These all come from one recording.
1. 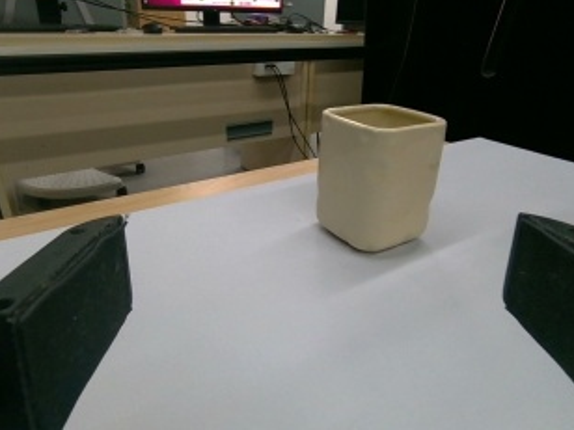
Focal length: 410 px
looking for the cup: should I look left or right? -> right
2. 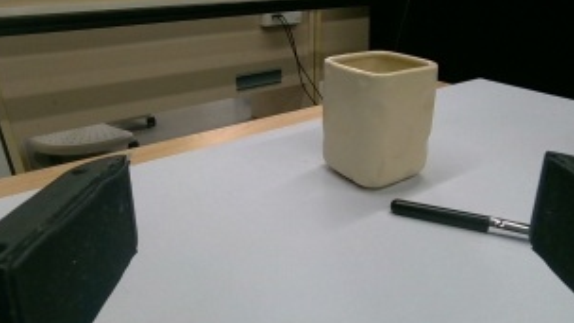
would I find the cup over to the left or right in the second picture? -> right
